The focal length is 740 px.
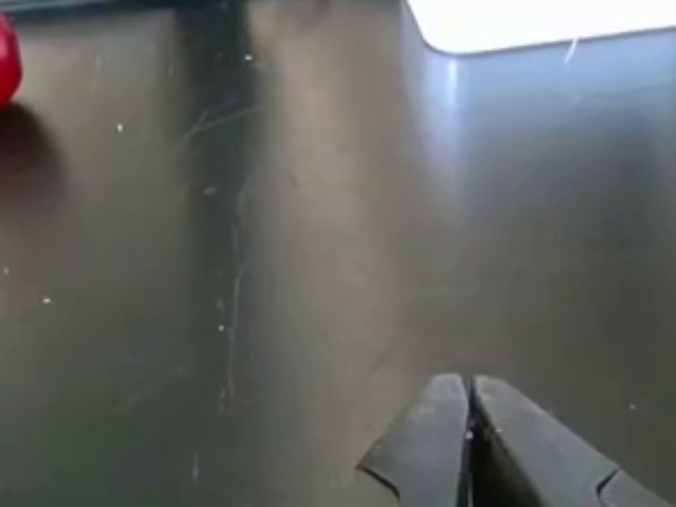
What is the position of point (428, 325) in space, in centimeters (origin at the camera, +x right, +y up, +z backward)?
(3.6, -2.8, -28.8)

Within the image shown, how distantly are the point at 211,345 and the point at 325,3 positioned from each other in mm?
296

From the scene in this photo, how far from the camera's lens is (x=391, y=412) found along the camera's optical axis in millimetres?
261

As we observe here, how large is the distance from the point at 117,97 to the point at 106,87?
1.5 cm

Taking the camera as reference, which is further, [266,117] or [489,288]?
[266,117]

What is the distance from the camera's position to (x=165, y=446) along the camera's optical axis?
0.261 m

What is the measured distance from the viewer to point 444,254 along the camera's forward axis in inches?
12.49

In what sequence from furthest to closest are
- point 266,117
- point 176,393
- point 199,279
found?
1. point 266,117
2. point 199,279
3. point 176,393

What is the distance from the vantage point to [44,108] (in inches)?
17.20

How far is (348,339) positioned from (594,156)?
162 mm

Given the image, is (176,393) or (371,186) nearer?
(176,393)

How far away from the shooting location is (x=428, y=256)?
0.317m

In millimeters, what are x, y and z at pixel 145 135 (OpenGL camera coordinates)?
(-102, 62, -408)

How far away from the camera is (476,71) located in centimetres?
42.5

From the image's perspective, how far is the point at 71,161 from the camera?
15.58 inches

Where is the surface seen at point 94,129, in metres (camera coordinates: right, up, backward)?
(-0.130, 0.067, -0.416)

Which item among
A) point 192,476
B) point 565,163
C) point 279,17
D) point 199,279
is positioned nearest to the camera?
point 192,476

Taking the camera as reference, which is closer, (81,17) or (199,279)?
(199,279)

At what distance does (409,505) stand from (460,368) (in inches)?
8.32

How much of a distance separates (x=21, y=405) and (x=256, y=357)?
8.7cm

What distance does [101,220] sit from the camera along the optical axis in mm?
358

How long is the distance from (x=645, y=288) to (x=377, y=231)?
11.7cm

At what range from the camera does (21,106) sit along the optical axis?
44.1 cm
